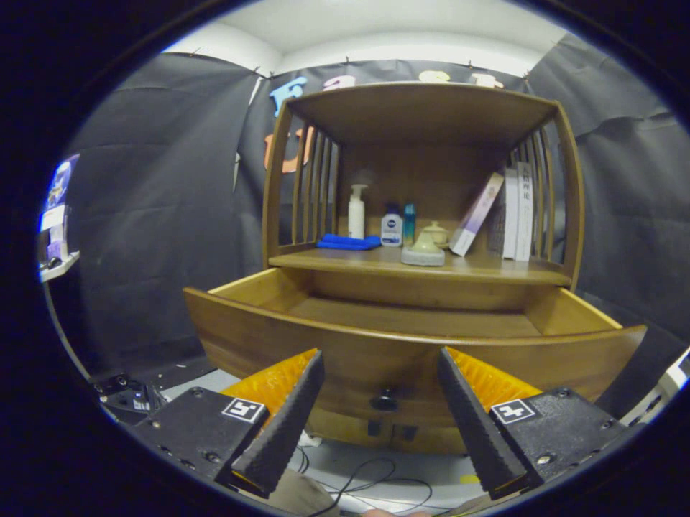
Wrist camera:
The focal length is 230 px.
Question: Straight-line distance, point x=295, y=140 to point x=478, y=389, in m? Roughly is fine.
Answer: 1.31 meters

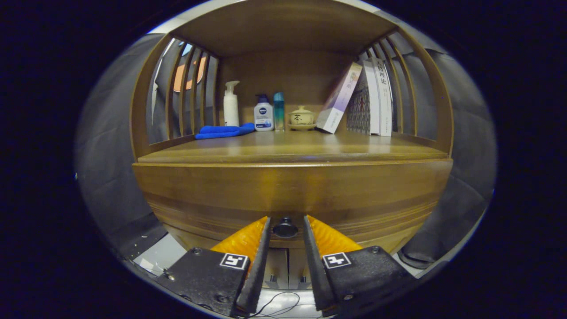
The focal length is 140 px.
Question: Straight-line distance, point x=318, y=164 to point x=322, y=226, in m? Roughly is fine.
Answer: 0.07 meters

